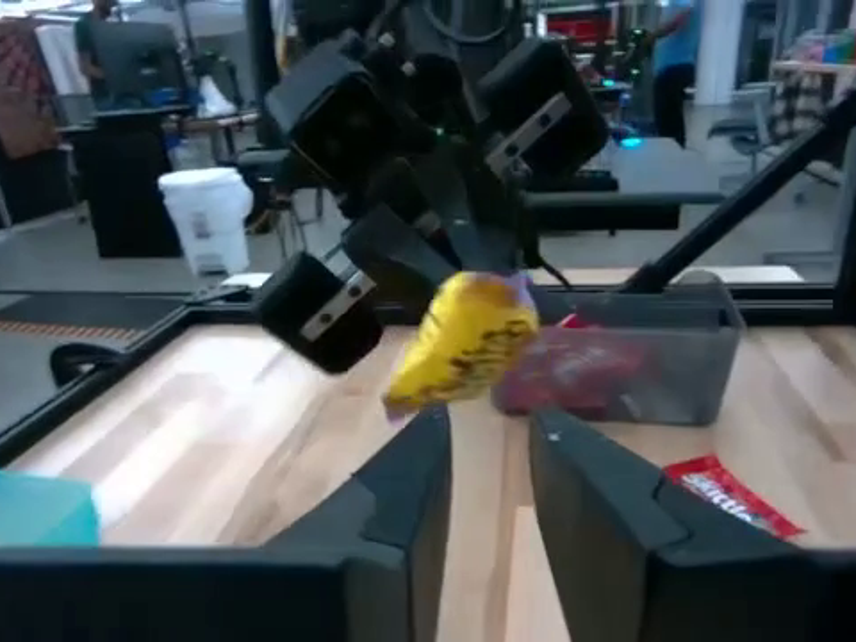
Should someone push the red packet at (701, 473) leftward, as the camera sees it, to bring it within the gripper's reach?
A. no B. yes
B.

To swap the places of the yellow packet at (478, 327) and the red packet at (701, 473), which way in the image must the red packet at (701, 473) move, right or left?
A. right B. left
B.

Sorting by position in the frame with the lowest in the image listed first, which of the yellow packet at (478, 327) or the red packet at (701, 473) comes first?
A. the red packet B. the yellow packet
A.

